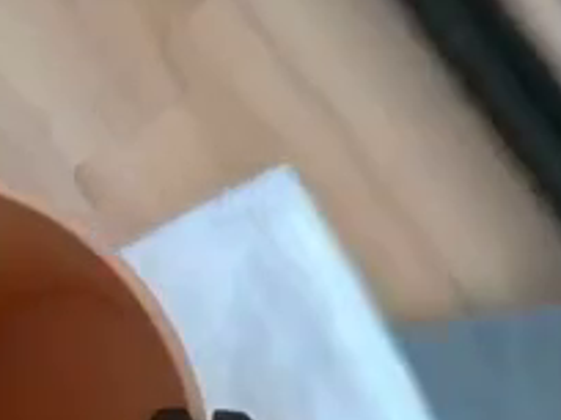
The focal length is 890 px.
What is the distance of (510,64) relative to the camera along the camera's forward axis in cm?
27.3

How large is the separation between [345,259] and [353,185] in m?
0.025

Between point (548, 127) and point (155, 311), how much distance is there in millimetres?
194

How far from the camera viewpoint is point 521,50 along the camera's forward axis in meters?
0.271

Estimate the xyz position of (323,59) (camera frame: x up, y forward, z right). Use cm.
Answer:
(4.5, 27.9, 1.1)

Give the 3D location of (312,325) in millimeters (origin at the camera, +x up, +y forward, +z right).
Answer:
(-33, 256, 8)

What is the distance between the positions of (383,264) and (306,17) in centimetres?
7.8

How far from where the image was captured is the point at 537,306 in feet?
0.893

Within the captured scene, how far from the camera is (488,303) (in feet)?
0.893

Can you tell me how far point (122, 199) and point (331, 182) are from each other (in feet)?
0.207

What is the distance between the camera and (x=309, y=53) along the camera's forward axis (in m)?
0.279

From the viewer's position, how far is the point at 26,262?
0.139m

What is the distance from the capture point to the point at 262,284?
0.260 m

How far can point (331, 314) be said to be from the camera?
0.257m

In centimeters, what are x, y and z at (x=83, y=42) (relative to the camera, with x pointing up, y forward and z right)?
(5.2, 27.6, -6.2)

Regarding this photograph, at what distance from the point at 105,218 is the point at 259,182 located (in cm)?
4.9

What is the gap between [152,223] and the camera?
271mm

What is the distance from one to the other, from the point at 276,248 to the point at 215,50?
6.5cm
